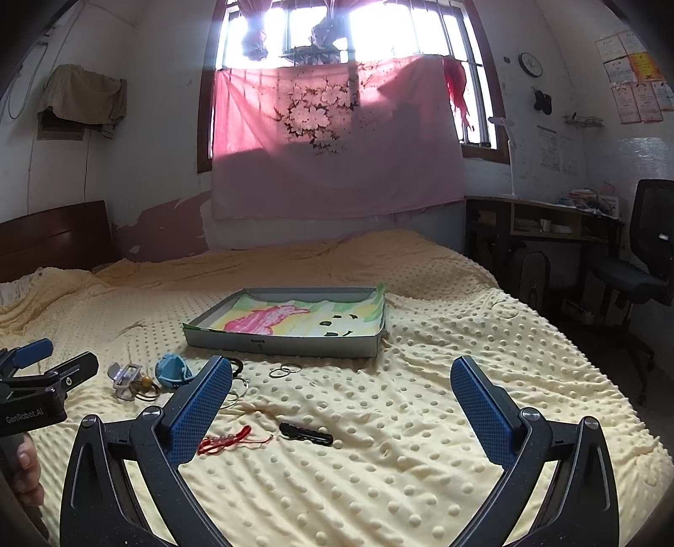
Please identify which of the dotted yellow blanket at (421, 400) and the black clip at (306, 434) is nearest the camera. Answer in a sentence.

Of the dotted yellow blanket at (421, 400) and the black clip at (306, 434), the lower depth value goes to the black clip.

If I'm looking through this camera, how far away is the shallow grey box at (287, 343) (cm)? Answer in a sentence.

The shallow grey box at (287, 343) sits 36.8 centimetres from the camera.

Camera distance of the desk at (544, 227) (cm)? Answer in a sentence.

The camera sees the desk at (544, 227) at a depth of 91.0 centimetres.

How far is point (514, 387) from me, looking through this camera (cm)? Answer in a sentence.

Along the camera's viewing axis, point (514, 387) is 24.9 centimetres out.

